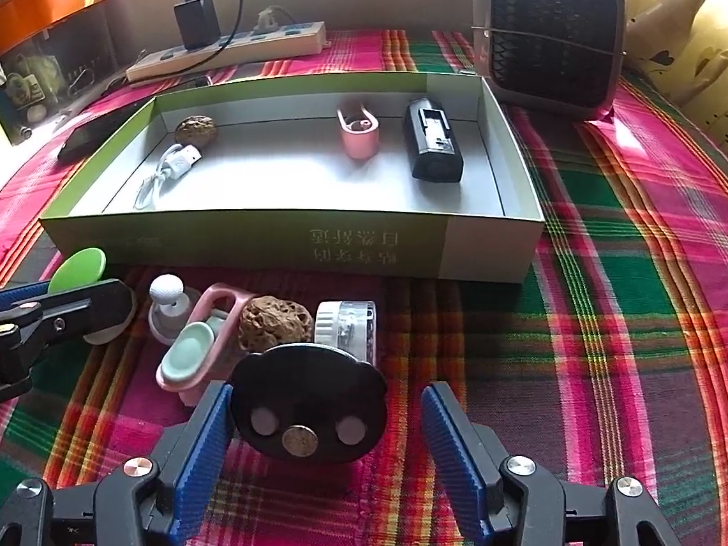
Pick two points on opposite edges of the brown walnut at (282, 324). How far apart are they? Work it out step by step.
Real size ≈ 2.4 cm
Edge pixels: (238, 324), (312, 324)
Apparent size = 312 - 238 = 74 px
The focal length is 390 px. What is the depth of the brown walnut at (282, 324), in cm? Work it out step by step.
Distance from the camera = focal length · real size / apparent size = 390 · 2.4 / 74 = 12.6 cm
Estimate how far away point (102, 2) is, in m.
0.430
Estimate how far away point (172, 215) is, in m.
0.152
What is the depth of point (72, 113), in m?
0.442
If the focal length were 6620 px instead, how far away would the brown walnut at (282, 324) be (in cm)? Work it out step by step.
Distance from the camera = focal length · real size / apparent size = 6620 · 2.4 / 74 = 214.7 cm
